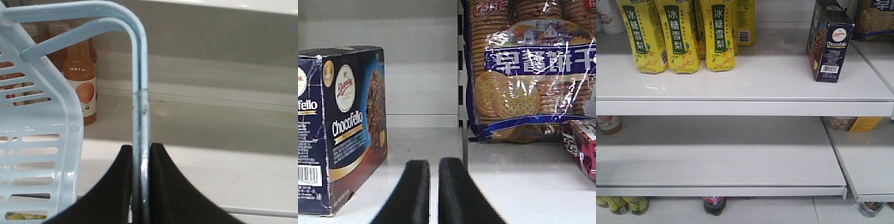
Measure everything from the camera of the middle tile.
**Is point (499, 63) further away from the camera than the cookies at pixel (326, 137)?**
Yes.

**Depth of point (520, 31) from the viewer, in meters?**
About 0.492m.

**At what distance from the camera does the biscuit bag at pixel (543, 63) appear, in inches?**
About 19.2in.

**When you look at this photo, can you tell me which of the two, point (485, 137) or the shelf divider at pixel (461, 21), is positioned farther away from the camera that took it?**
The shelf divider at pixel (461, 21).

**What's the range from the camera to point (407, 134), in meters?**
About 0.569m.

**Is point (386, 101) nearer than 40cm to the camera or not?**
No.

